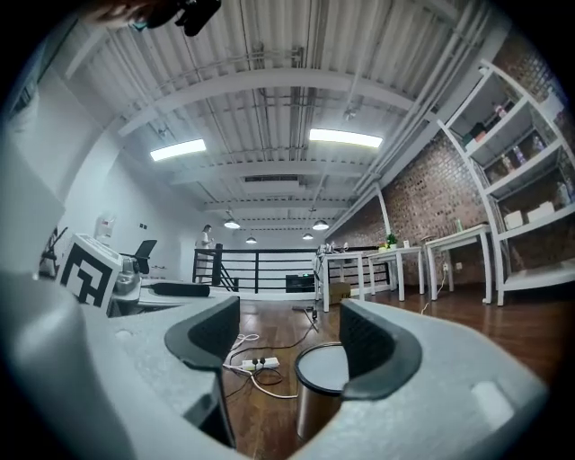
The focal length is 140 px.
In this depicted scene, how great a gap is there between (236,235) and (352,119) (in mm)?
6723

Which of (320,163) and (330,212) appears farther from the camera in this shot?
(330,212)

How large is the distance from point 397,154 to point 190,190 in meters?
5.777

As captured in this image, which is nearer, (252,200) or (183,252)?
(183,252)

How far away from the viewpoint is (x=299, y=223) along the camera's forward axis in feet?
19.531

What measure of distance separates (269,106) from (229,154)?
138.0cm

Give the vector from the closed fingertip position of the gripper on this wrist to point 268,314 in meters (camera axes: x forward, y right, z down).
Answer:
(1.391, -0.260, 0.983)

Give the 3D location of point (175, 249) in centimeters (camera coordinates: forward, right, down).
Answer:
(317.7, -326.6, 53.2)

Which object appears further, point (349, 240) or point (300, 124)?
point (349, 240)

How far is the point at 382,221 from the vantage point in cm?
301.1

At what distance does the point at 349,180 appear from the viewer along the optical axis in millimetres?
3590

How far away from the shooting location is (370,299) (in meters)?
1.855

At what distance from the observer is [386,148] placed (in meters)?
1.986

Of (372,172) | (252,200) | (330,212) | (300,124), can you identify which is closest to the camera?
(300,124)

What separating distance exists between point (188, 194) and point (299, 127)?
12.786 ft

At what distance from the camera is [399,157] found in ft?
7.182

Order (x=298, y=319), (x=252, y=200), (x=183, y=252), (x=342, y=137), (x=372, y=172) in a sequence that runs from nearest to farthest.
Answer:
(x=298, y=319) → (x=342, y=137) → (x=372, y=172) → (x=183, y=252) → (x=252, y=200)

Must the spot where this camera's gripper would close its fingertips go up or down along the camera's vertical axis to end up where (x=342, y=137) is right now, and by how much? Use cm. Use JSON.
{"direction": "up", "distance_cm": 144.0}

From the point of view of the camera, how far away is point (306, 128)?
212.9 cm

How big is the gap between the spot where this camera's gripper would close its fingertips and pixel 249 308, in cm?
203.2

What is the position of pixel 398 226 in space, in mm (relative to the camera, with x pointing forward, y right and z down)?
(2439, 2321, -84)

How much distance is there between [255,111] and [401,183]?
3096 mm

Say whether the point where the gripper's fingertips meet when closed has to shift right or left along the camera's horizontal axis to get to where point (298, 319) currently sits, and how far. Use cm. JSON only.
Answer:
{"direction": "right", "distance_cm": 10.4}

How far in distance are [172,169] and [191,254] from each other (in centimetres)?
268.1

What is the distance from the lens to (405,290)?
1875 mm

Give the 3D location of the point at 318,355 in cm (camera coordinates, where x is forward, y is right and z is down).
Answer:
(33.0, 9.0, 39.1)

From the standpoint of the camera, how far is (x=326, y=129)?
1.618 m
